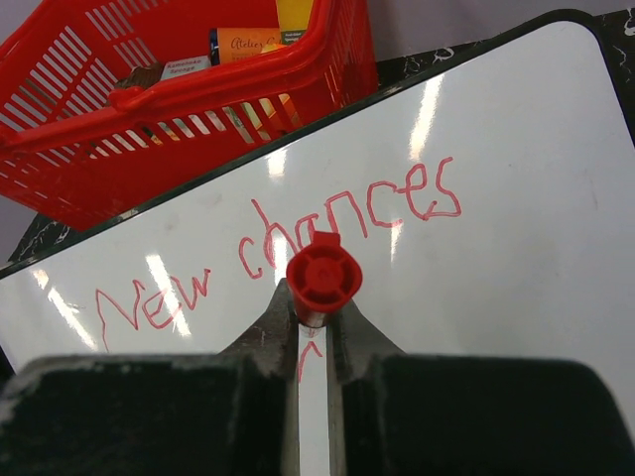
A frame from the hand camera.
The red marker at (324, 277) is how far from the camera?
(A) 7.5cm (B) 3.9cm
A
Depth reading at the whiteboard at (516, 228)?
(A) 21.7cm (B) 3.9cm (C) 7.0cm (D) 12.3cm
A
Estimate the real-world distance between the whiteboard at (516, 228) and the red marker at (324, 277).
(A) 12.1cm (B) 17.9cm (C) 26.4cm
B
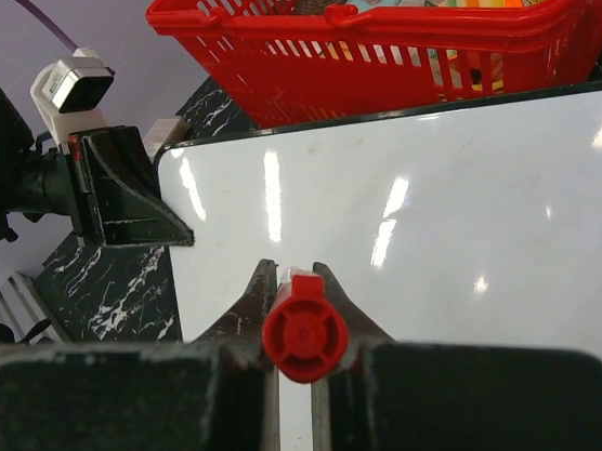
The red-capped marker at (305, 337) is how far from the camera?
(A) 3.1cm (B) 4.6cm (C) 6.8cm
C
Depth reading at pixel (183, 71)?
(A) 43.2cm (B) 22.5cm (C) 159.0cm (D) 82.9cm
D
Estimate the real-world distance between pixel (523, 12) and the red-capped marker at (305, 337).
(A) 45.7cm (B) 24.2cm (C) 86.1cm
B
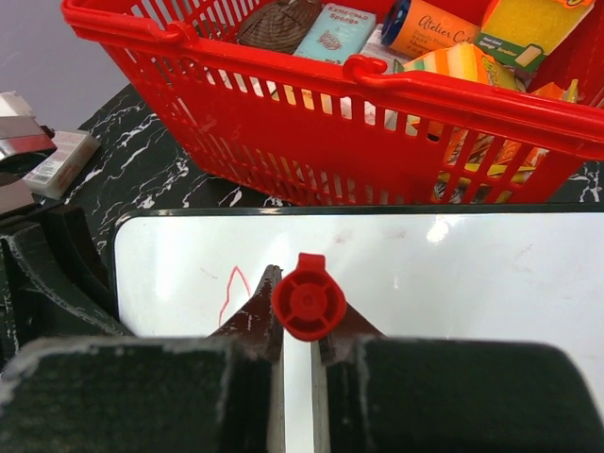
The red marker at (308, 297) is how far from the camera?
(A) 7.9cm (B) 4.3cm (C) 2.4cm (D) 14.5cm
A
Depth reading at pixel (574, 51)?
(A) 35.0cm (B) 68.0cm (C) 18.0cm (D) 132.4cm
A
Estimate the real-world distance between the red marker at (308, 297) and pixel (98, 178).
(A) 56.9cm (B) 123.6cm
A
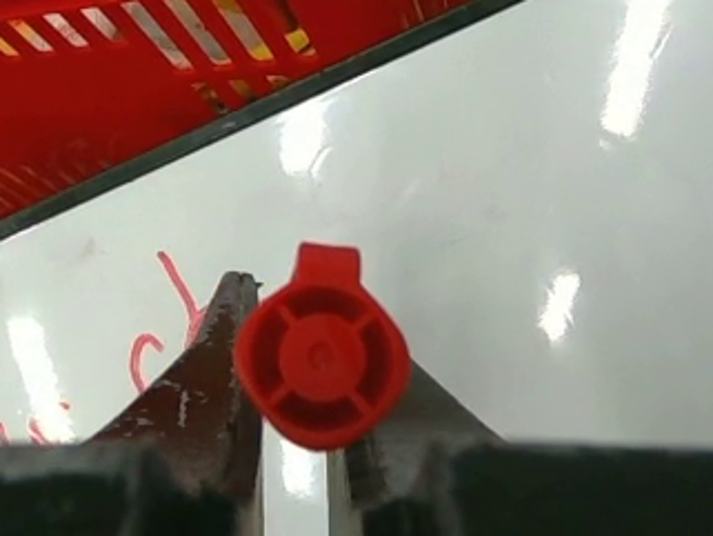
The red marker at (318, 361) is how far from the camera?
(A) 31.0cm (B) 12.6cm (C) 8.1cm (D) 19.8cm
C
Depth reading at pixel (683, 239)?
(A) 29.8cm (B) 19.7cm (C) 8.6cm (D) 13.1cm
B
Estimate the real-world distance between pixel (683, 239) and the red marker at (318, 361).
(A) 9.8cm (B) 20.1cm (C) 14.0cm
C
